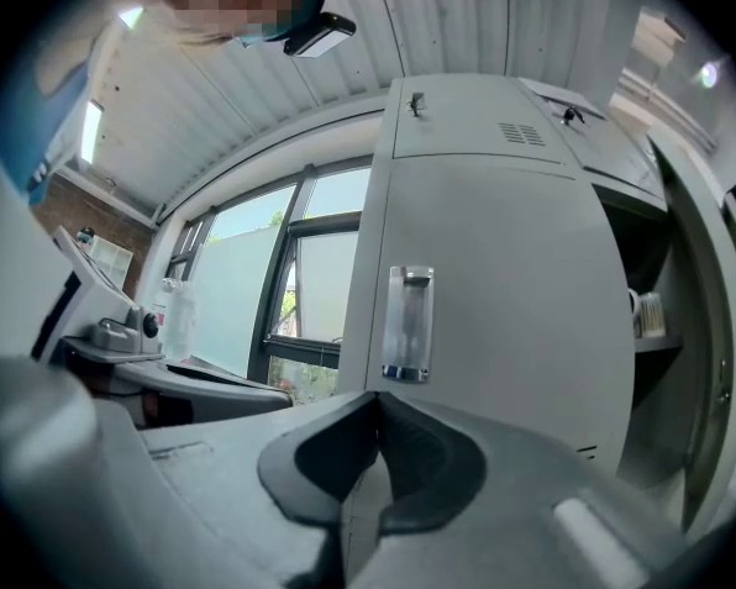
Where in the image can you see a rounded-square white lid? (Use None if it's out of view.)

None

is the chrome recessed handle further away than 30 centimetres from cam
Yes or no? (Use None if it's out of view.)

No

